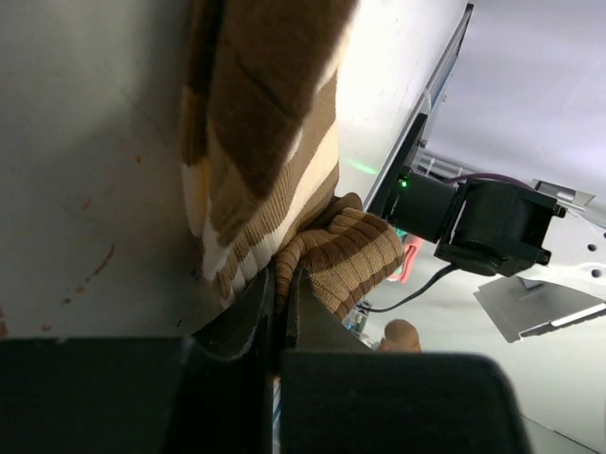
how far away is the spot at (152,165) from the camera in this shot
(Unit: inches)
2.9

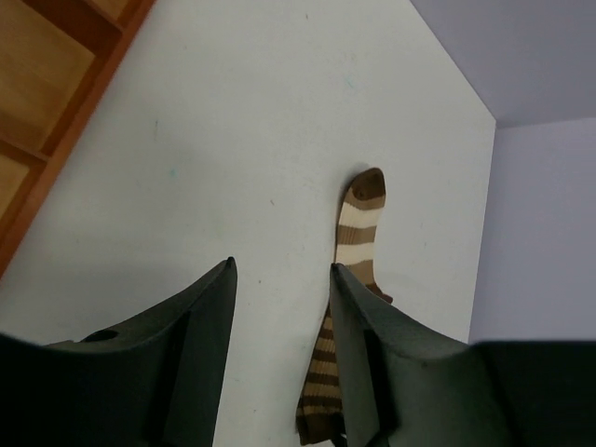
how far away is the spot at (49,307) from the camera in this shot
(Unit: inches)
8.8

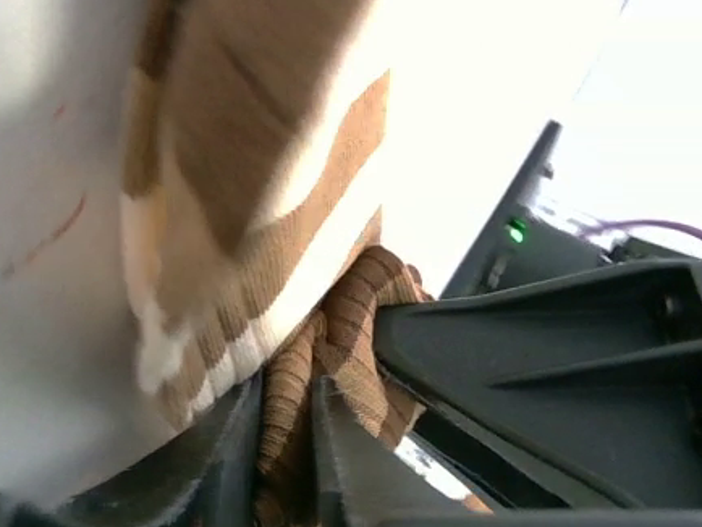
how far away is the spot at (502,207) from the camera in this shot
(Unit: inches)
15.4

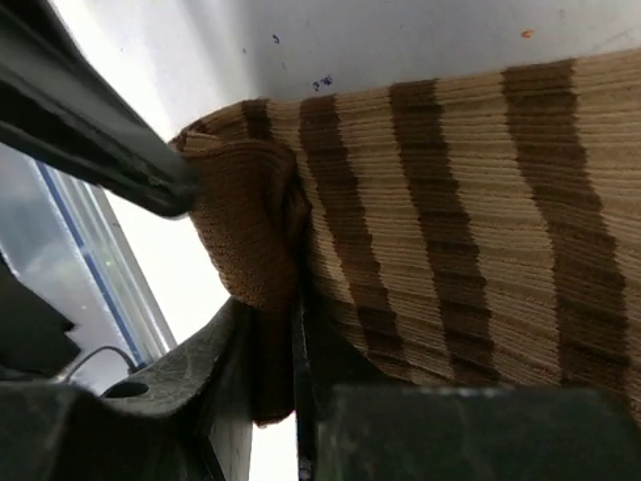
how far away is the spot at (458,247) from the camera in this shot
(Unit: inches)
3.7

